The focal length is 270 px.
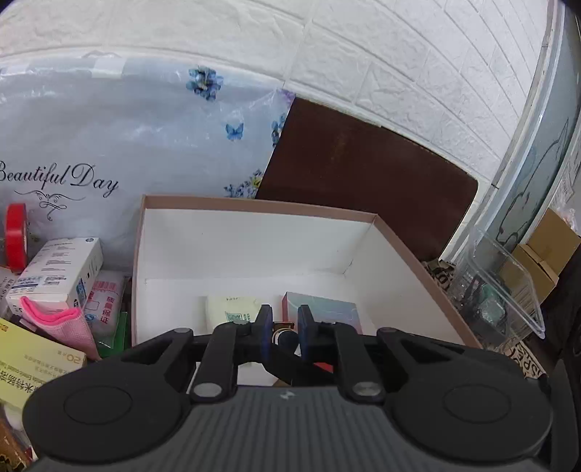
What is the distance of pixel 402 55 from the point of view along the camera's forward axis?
278 millimetres

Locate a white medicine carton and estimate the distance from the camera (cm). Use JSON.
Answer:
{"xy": [58, 269], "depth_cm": 18.1}

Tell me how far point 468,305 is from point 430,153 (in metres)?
0.297

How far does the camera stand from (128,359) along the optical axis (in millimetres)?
72

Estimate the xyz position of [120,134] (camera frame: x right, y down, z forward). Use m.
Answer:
(-0.152, -0.103, 0.198)

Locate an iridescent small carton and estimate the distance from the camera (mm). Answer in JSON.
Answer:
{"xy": [323, 309], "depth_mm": 328}

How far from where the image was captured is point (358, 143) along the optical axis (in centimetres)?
30.6

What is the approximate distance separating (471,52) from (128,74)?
0.524 metres

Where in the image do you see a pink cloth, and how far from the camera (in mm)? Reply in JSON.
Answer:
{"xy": [62, 320], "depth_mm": 147}

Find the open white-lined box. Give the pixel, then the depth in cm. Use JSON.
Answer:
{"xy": [254, 251], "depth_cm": 32.6}

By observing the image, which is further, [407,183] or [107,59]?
[407,183]

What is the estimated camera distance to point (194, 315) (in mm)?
281

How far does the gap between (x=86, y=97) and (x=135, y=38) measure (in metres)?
0.072

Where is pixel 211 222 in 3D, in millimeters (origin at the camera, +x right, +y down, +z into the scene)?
(-79, -25, 274)

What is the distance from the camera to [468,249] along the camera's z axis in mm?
419

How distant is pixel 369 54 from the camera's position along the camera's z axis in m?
0.265

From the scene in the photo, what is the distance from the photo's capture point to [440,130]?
395 mm

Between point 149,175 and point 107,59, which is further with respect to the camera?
point 149,175

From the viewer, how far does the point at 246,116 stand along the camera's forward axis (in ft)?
0.777

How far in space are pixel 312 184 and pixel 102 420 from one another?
0.310 metres

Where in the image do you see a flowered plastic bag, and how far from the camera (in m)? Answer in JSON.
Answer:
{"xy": [109, 145], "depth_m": 0.200}

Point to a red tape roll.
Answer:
(16, 236)

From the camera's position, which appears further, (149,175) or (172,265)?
(172,265)
